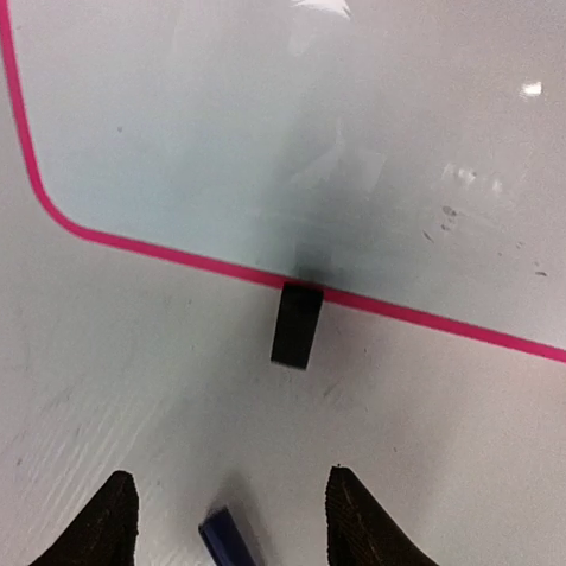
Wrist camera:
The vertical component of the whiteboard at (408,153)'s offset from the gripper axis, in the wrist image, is 74 mm up.
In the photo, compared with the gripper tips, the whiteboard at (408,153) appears higher.
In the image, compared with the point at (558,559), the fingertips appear higher.
